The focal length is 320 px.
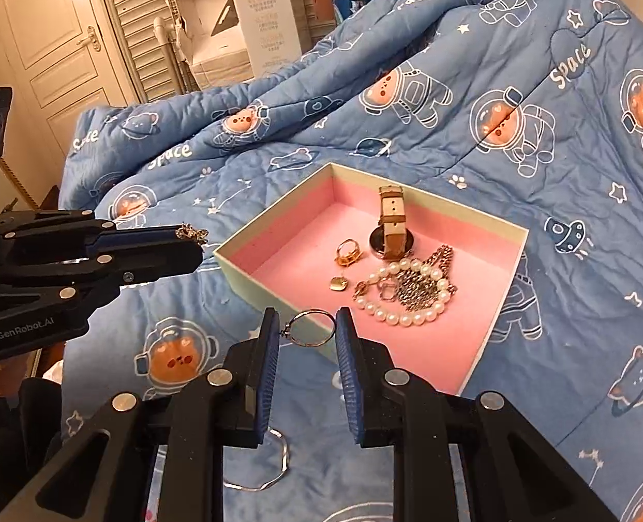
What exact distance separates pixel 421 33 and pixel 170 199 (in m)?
0.399

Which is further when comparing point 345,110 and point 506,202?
point 345,110

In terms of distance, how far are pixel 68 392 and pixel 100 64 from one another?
86.51 inches

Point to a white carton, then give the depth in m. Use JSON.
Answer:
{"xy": [266, 25], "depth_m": 0.512}

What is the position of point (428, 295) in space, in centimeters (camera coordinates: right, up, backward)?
(8.3, -2.8, -23.9)

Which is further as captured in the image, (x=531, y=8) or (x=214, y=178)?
(x=214, y=178)

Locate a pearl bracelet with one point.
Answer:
(402, 312)

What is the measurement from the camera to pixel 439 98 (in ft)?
0.999

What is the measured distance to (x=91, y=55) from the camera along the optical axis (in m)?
1.323

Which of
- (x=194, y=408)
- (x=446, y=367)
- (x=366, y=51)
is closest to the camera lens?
(x=194, y=408)

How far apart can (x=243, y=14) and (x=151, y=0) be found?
0.967 meters

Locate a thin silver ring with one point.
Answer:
(327, 321)

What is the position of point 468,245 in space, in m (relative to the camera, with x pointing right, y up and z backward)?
(0.128, 0.011, -0.256)

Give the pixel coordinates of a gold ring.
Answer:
(348, 254)

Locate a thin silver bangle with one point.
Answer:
[266,478]

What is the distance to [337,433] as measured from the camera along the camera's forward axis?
18.1 centimetres

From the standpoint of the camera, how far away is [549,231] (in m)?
0.259

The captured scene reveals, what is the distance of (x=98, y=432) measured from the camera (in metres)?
0.053

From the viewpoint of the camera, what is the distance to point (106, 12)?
0.868 m

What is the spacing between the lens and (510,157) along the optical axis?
0.287 m

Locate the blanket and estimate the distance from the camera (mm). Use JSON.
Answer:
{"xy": [539, 118], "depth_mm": 254}

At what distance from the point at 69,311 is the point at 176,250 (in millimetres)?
62

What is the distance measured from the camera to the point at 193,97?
393mm
